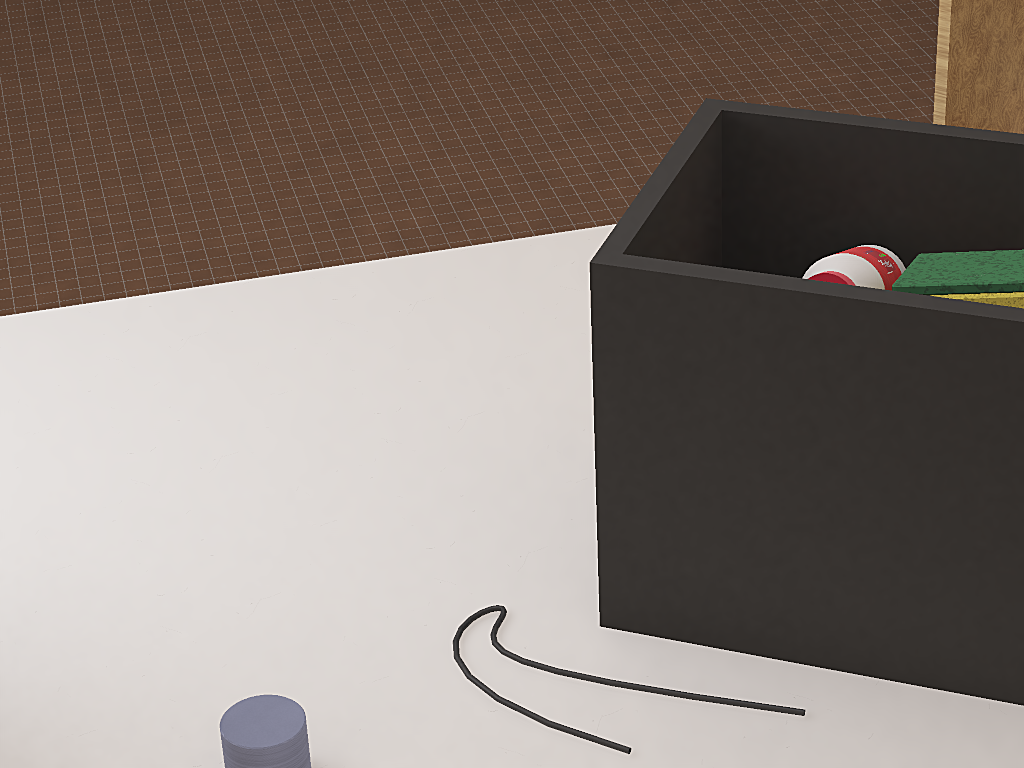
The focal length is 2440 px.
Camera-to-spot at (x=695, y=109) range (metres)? roughly 3.41 m
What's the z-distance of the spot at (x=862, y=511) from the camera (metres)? roughly 1.21 m
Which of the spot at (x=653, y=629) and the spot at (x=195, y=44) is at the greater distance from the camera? the spot at (x=195, y=44)
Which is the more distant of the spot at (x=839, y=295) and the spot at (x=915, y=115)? the spot at (x=915, y=115)
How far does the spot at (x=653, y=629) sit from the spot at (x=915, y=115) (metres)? roughly 2.19 m
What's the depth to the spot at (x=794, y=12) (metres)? roughly 3.70 m
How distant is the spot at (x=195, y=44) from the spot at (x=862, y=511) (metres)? roughly 2.63 m
